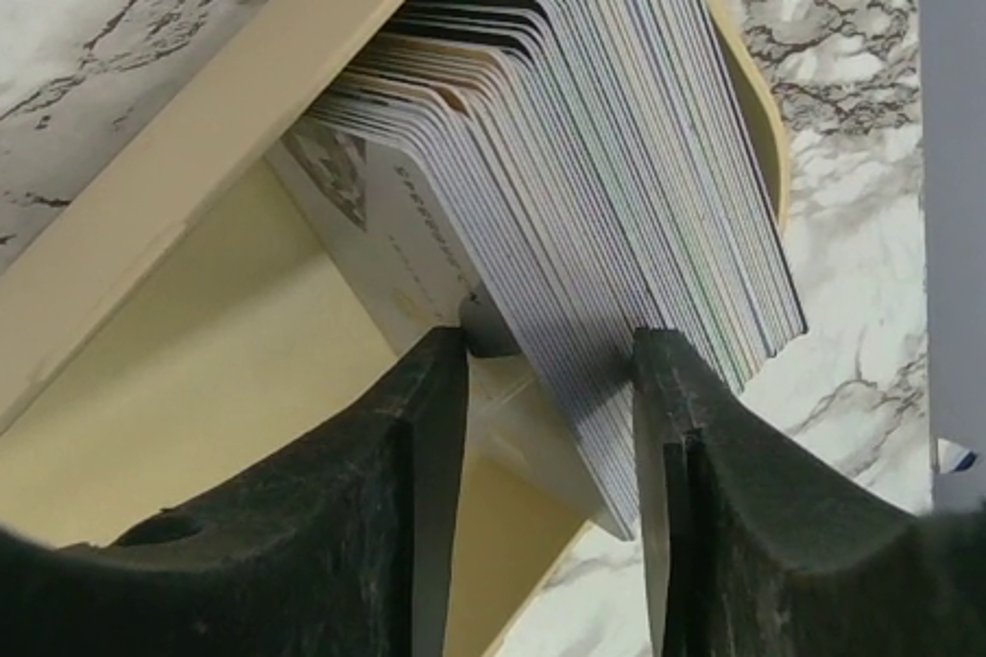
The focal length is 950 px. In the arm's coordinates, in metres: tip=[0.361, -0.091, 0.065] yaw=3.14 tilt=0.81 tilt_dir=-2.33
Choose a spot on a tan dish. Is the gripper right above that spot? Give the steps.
Tan dish: pixel (169, 341)
Spot straight below the gripper: (552, 345)
Gap right in the picture ≈ -0.047 m
Gap up in the picture ≈ -0.006 m
Picture right, in the arm's axes = (cos(yaw), sin(yaw)) = (cos(3.14), sin(3.14)) = (-1.000, 0.002)
Picture up, in the arm's axes = (-sin(yaw), cos(yaw)) = (-0.002, -1.000)
Move = gap right * picture right + gap up * picture up = -0.047 * (-1.000, 0.002) + (-0.006) * (-0.002, -1.000) = (0.047, 0.006) m
New position = tip + move = (0.361, -0.091) + (0.047, 0.006) = (0.408, -0.085) m
Length of the move = sqrt(0.047^2 + 0.006^2) = 0.047 m
Lined up (within 0.02 m)? 0.047 >= 0.02, so no
